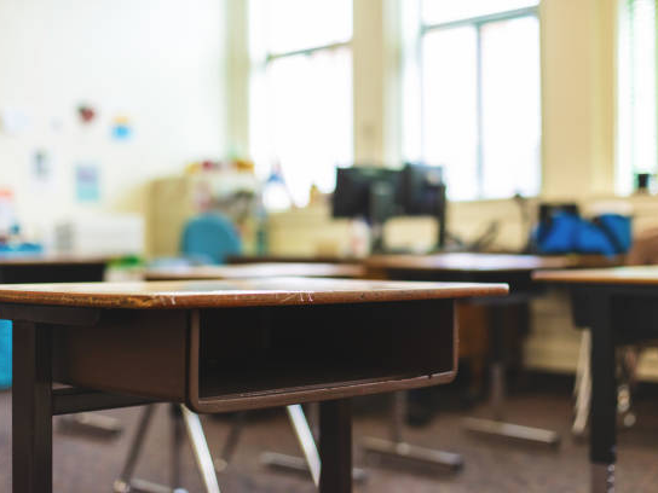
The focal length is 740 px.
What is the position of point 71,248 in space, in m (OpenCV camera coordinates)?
(-1.73, 0.01, 5.01)

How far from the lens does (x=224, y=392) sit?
1.02 metres

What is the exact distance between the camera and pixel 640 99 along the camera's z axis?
4237 mm

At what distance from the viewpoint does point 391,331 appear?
1270mm

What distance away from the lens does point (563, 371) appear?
4311mm

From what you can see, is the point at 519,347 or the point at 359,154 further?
the point at 359,154

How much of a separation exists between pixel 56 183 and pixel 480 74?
9.86ft

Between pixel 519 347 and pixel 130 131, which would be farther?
pixel 130 131

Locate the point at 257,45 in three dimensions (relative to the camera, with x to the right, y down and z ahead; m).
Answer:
(-0.61, -1.70, 6.27)

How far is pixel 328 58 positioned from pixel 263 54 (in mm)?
710

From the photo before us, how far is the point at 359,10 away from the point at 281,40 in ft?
3.17

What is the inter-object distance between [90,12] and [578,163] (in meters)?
3.59

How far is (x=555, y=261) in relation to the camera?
9.76 ft

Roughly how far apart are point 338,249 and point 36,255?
1.78m

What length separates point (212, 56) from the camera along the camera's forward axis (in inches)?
245

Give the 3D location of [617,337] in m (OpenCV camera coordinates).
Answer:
(0.69, 0.22, 1.77)

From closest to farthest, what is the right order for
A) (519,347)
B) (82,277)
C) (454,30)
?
1. (82,277)
2. (519,347)
3. (454,30)

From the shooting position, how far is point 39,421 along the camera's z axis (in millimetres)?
1068

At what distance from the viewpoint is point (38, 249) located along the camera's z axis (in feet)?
12.2

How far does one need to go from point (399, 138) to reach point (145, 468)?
331cm

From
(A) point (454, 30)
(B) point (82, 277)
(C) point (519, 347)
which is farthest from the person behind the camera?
(A) point (454, 30)

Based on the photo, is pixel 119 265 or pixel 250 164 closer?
pixel 119 265

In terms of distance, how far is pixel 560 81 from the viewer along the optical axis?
4.37 m
